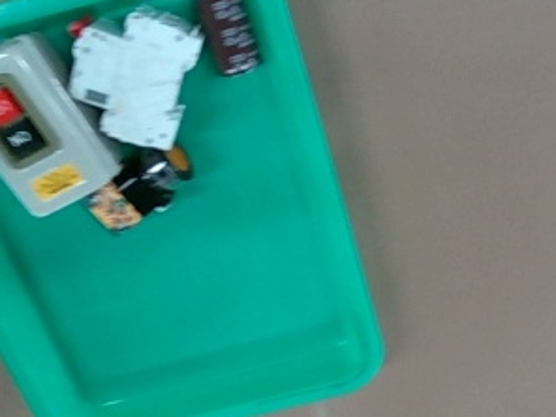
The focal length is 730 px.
Q1. Where in the image can you see the green tray?
A1. 209,316

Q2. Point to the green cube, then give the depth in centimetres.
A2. I can't answer that: there isn't a green cube in the photo.

Q3. Can you tell how far pixel 218,297 is from the camera? No need to be exact.
A3. About 55 cm.

Q4. How far back from the lens is pixel 231,267? No need to be exact.
A4. About 54 cm.

